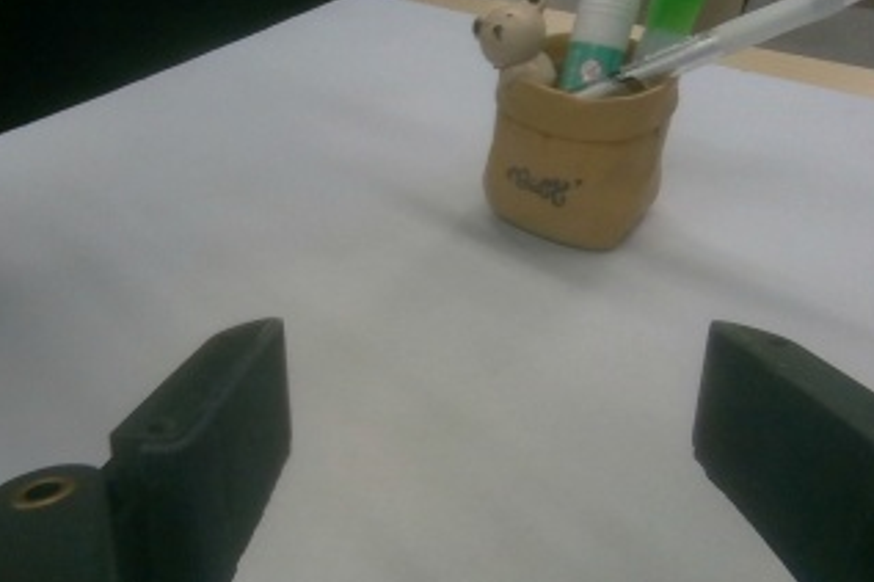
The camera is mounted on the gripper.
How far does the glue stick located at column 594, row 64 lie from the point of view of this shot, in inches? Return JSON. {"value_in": 10.2}
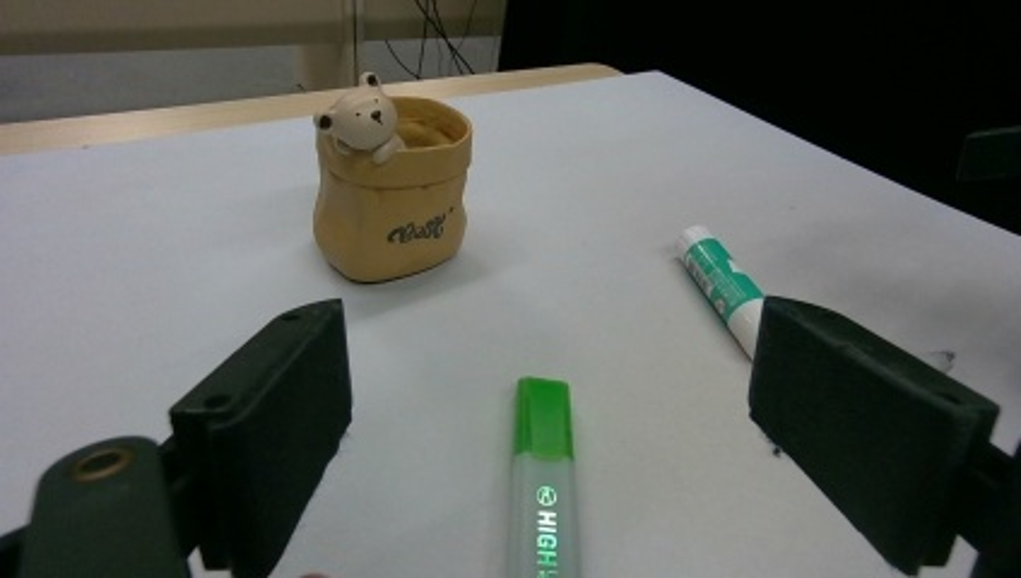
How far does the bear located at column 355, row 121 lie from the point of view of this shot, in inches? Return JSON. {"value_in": 8.7}
